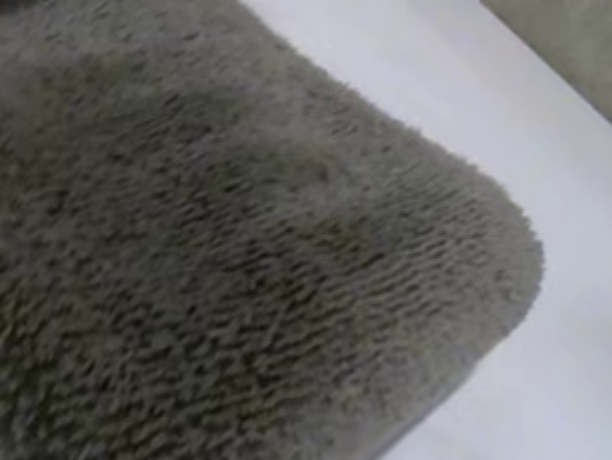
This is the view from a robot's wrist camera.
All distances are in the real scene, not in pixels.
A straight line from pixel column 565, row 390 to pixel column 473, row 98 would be 21.9 cm long.
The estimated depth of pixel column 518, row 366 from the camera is 32.0 cm.
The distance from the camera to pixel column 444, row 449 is 25.8 cm.
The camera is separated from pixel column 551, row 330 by 35.7 cm.
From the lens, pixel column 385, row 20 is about 51.1 cm away.
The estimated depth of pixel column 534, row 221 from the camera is 43.0 cm.
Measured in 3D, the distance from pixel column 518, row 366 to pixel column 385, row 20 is 24.9 cm.
